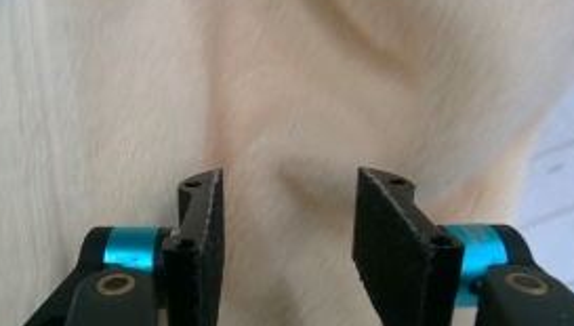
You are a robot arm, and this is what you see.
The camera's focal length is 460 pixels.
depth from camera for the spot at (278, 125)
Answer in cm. About 14.2 cm from the camera.
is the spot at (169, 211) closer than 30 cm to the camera yes
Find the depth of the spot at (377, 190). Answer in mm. The spot at (377, 190) sits about 95 mm away.
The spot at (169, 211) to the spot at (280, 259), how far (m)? roughly 0.034 m
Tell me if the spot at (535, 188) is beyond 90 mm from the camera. yes
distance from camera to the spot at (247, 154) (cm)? About 13.6 cm from the camera.
